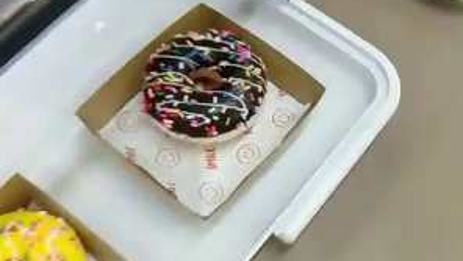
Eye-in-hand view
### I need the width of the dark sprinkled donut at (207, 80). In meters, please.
The dark sprinkled donut at (207, 80): about 0.090 meters.

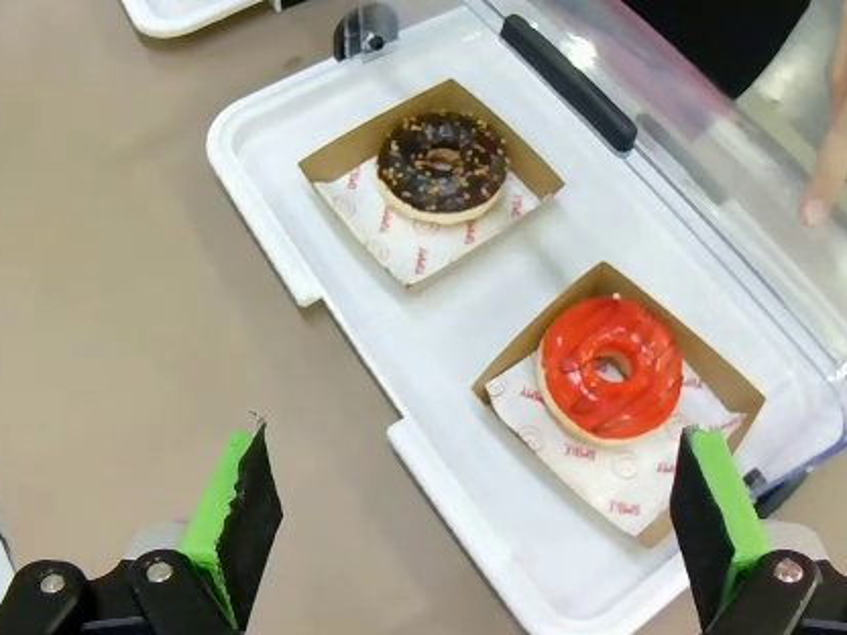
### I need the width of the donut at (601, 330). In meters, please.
The donut at (601, 330): about 0.090 meters.

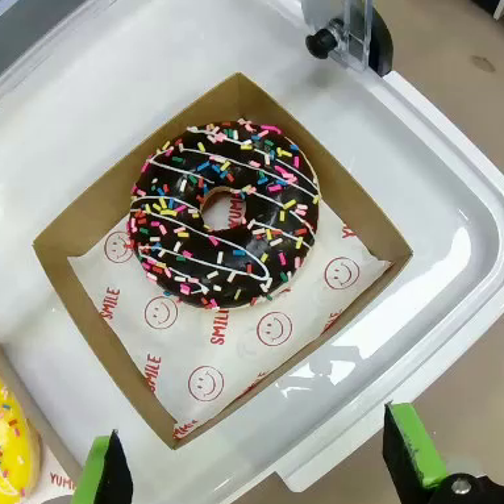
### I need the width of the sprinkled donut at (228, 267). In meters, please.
The sprinkled donut at (228, 267): about 0.088 meters.

